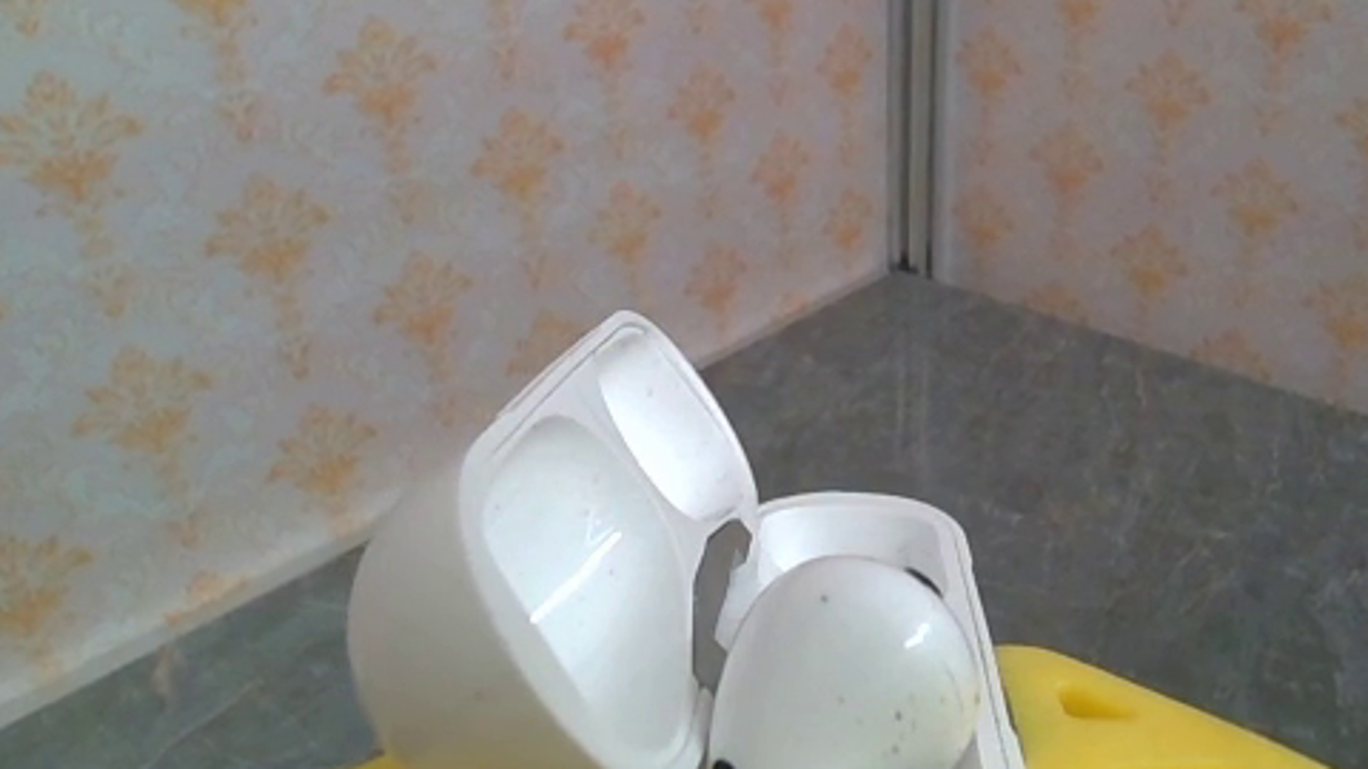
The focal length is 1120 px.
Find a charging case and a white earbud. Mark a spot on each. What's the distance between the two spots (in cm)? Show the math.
Charging case: pixel (528, 633), depth ≈ 5.3 cm
White earbud: pixel (850, 679), depth ≈ 6.0 cm
Difference in the image plane ≈ 1.6 cm
Depth difference = 6.0 - 5.3 = 0.7 cm
Distance = √(difference in the image plane² + depth difference²) = √(1.6² + 0.7²) = 1.7 cm
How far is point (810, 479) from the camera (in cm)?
61.4
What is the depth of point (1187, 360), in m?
0.731
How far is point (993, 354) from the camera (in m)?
0.747
